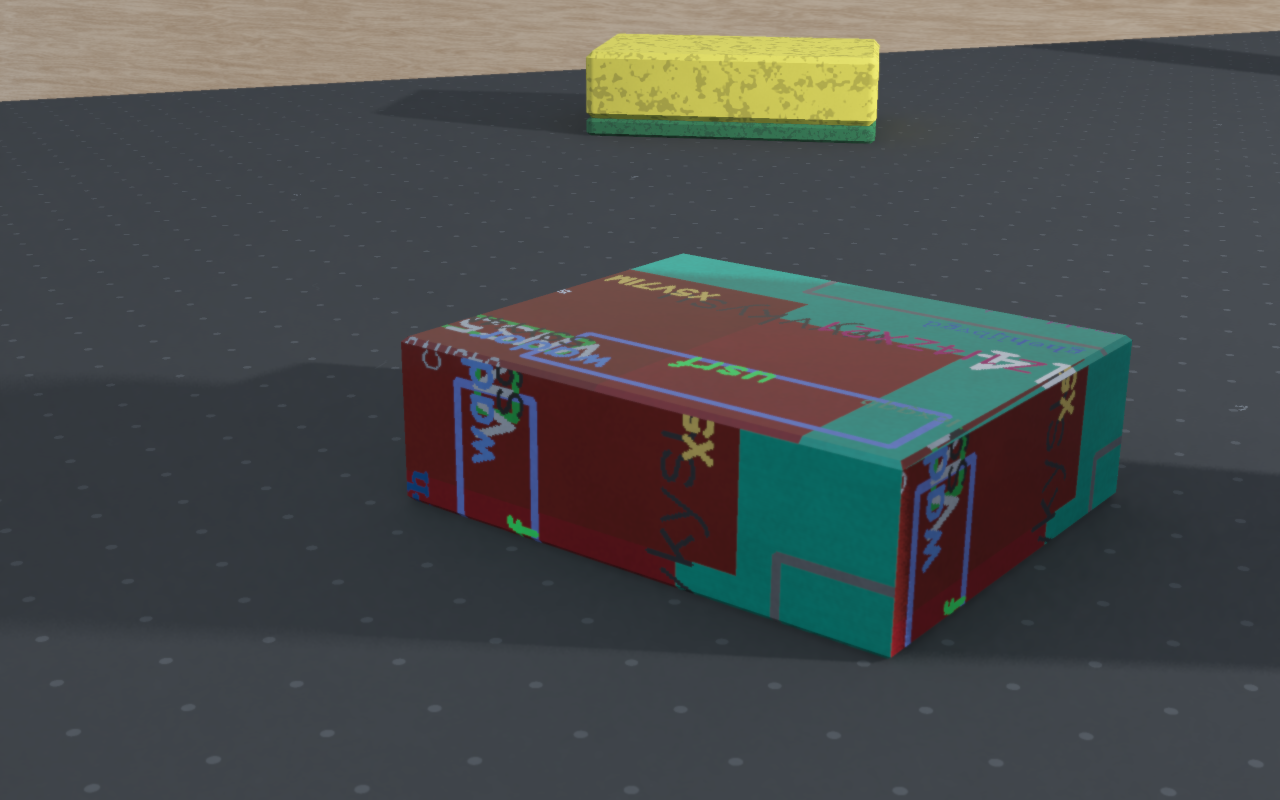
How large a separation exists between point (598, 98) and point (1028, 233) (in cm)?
19.3

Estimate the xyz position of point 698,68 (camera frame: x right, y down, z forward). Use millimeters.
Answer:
(20, -115, 558)

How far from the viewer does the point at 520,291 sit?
36.6 cm

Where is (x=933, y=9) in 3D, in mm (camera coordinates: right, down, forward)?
(628, -836, 3453)

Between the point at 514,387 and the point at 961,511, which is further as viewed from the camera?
the point at 514,387

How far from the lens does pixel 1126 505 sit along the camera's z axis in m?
0.247

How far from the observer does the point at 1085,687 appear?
19.3 cm

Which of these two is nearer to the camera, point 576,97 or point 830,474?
point 830,474

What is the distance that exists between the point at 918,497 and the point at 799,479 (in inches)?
0.58

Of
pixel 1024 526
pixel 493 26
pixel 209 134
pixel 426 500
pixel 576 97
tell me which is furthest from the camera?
pixel 493 26

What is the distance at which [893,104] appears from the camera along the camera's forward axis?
649 mm

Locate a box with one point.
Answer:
(771,438)

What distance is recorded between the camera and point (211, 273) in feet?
1.248

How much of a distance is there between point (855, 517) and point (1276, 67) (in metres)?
0.666

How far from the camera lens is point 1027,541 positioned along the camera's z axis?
0.225m

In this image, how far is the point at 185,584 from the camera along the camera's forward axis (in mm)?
218

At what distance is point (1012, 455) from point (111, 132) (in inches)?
17.32

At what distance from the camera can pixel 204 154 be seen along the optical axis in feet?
1.742
